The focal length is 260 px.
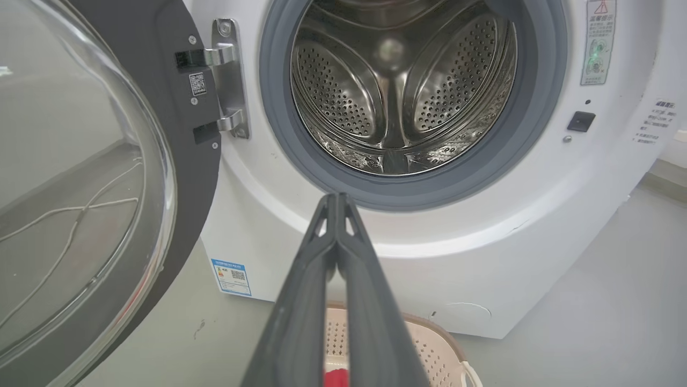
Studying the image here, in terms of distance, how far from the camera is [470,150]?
1.300ft

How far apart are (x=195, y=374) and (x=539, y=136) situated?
677 millimetres

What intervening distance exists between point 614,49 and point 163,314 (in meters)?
0.850

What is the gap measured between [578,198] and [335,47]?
22.28 inches

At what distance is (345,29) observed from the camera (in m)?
0.613

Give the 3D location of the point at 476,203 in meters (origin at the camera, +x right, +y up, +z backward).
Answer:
(0.196, -0.025, -0.383)

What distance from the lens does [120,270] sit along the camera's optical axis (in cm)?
23.5

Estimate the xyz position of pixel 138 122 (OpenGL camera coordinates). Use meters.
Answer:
(-0.141, 0.045, -0.181)

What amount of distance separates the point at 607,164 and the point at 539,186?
7.4 cm

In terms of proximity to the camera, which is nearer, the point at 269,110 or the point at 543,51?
the point at 543,51

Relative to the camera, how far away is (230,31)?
0.295 meters

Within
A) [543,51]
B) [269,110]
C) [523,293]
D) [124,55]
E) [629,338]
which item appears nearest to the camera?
[124,55]

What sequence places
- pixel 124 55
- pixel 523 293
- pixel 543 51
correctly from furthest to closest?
1. pixel 523 293
2. pixel 543 51
3. pixel 124 55

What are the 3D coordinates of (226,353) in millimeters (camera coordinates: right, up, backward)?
(-227, -329, -516)

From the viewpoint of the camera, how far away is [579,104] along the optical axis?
285 mm

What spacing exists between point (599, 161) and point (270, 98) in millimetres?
404

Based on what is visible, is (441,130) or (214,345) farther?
(441,130)

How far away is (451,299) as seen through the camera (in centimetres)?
48.4

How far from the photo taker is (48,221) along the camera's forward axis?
0.207m

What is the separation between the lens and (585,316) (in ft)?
2.016

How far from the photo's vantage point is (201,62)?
0.276 metres

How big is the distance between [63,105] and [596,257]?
1.181 m

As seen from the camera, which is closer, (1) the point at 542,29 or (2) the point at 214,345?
(1) the point at 542,29
